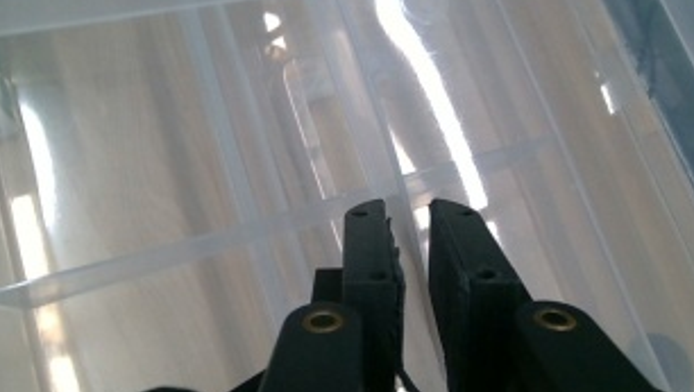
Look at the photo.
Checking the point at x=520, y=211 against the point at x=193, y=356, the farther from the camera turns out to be the point at x=520, y=211.
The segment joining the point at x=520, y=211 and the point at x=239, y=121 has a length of seventeen centimetres.
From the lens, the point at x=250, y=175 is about twenty-six centimetres away.
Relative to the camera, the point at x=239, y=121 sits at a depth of twenty-seven centimetres.
